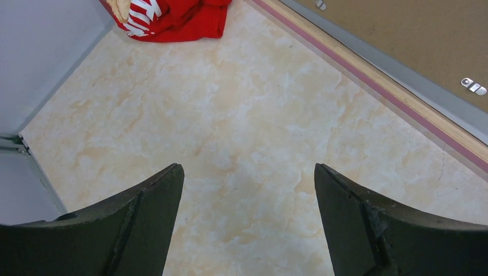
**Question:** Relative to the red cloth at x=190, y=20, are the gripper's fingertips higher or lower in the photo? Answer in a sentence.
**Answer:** In the photo, the gripper's fingertips appear lower than the red cloth at x=190, y=20.

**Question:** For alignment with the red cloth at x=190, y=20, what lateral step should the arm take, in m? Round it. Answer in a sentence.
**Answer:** The left/right displacement of the red cloth at x=190, y=20 relative to the tool tip is 0.09m to the left.

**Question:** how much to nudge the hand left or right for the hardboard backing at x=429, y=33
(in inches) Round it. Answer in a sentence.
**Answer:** The side offset from the fingertips to the hardboard backing at x=429, y=33 works out to 9in to the right.

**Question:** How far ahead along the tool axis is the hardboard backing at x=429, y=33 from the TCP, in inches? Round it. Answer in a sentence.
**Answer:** Projected onto the approach axis, the distance from the fingertips to the hardboard backing at x=429, y=33 comes to 9in.

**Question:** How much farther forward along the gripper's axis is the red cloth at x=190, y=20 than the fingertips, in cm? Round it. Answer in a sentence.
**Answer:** Along where the gripper points, the separation between its tips and the red cloth at x=190, y=20 is 32cm.

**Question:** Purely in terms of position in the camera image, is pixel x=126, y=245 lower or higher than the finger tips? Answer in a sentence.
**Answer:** Pixel x=126, y=245 is lower in the camera image.

